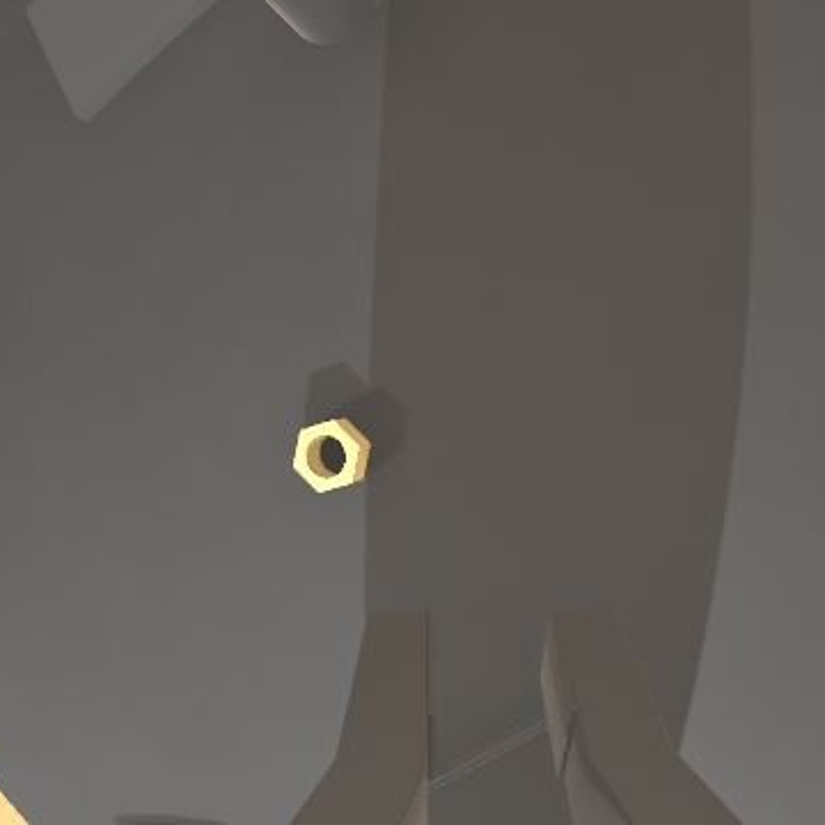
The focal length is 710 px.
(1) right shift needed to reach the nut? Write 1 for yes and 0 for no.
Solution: 0
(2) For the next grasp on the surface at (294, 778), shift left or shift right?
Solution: Left.
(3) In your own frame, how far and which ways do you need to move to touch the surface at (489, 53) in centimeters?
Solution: 0.9 centimeters to the right, 9.8 centimeters up, 14.5 centimeters forward.
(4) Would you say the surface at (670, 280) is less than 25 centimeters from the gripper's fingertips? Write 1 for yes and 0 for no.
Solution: 1
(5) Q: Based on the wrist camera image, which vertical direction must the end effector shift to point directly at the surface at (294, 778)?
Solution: Down.
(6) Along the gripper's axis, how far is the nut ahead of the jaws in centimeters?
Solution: 10.9 centimeters.
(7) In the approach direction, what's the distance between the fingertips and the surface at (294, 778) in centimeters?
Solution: 7.5 centimeters.
